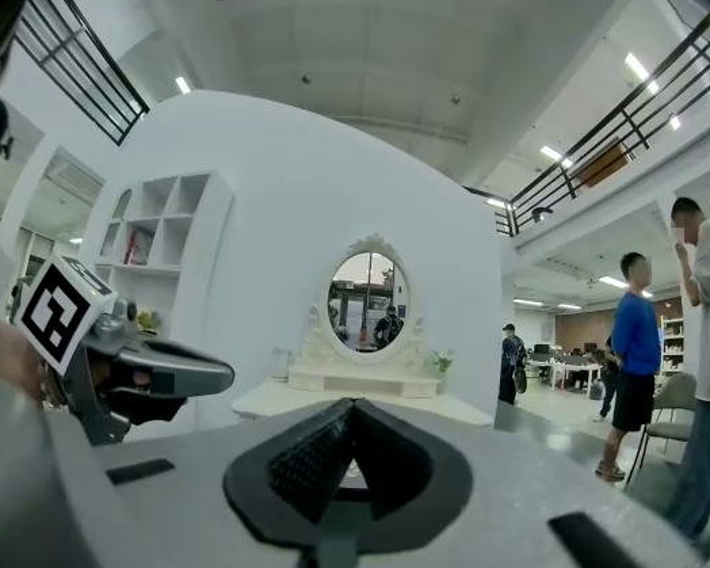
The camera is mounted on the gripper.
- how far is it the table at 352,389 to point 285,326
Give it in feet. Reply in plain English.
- Somewhere around 1.6 feet.
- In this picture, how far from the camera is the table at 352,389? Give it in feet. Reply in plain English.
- The table at 352,389 sits about 3.1 feet away.
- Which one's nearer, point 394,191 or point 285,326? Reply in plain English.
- Point 285,326 is nearer.
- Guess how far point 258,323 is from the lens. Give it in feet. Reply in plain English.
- Roughly 3.4 feet.
